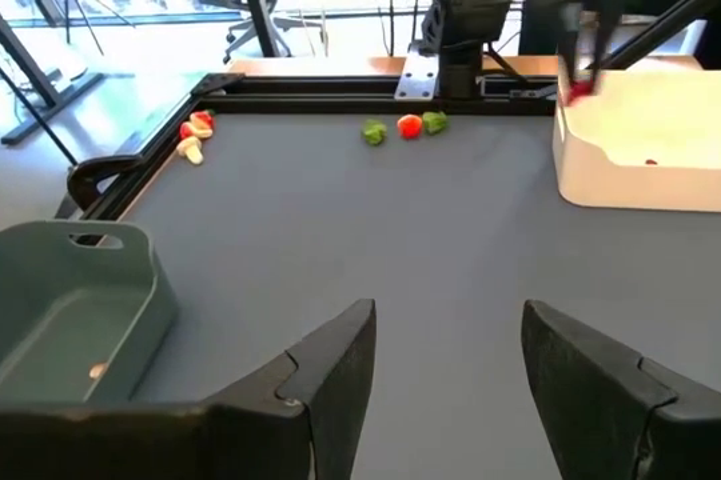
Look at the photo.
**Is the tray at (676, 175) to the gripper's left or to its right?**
right

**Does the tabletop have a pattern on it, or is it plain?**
The tabletop is a plain, solid grey with no visible pattern.

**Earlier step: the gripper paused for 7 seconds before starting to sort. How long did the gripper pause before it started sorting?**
It paused for 7 seconds.

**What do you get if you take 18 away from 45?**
Twenty-seven

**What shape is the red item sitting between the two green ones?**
Roughly round

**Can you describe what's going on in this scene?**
A grey work table holds a few small red, green and pale items near its far edge, with a green bin on the left and a cream bin on the right. Dark gripper fingers reach in from the bottom, and another dark gripper is over the cream bin. Black metal framing and a bright room are visible behind the table.

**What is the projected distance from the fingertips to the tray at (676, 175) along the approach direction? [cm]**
29.0 centimetres

